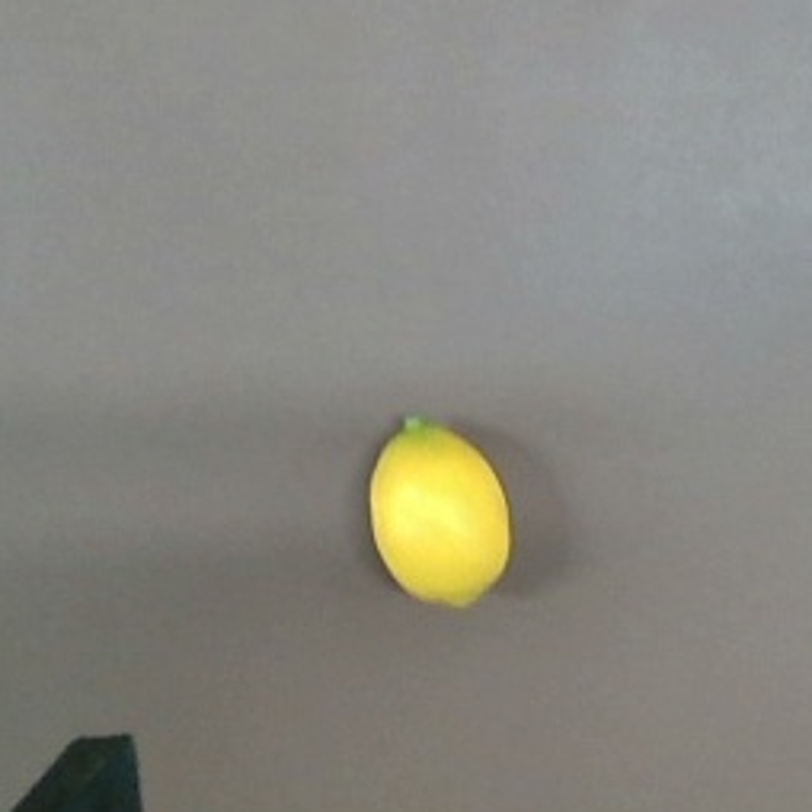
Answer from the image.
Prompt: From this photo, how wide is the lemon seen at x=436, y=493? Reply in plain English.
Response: Width-wise, the lemon seen at x=436, y=493 comes in at 0.064 meters.

